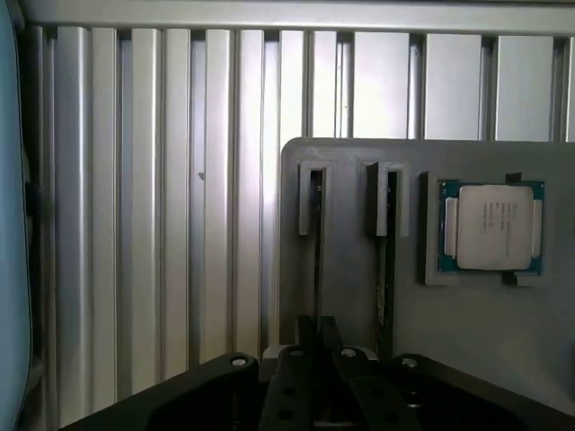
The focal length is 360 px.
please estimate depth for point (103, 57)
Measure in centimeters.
Looks like 19.0 cm.

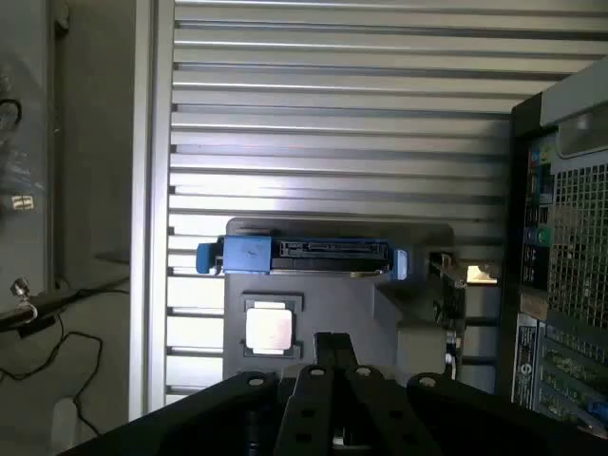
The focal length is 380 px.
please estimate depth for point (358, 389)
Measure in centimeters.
Looks like 9.8 cm.

